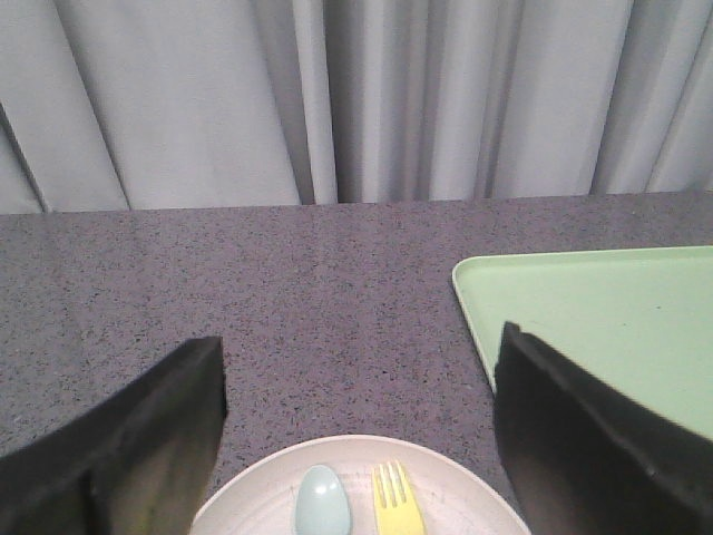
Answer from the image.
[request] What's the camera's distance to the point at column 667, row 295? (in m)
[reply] approximately 0.487 m
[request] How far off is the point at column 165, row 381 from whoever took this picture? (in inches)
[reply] approximately 3.5 in
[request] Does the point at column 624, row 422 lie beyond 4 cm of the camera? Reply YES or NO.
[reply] YES
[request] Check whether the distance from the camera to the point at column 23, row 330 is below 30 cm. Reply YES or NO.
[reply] NO
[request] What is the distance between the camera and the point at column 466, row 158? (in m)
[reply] approximately 0.628 m
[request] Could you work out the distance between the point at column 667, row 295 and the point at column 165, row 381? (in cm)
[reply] approximately 50.3 cm
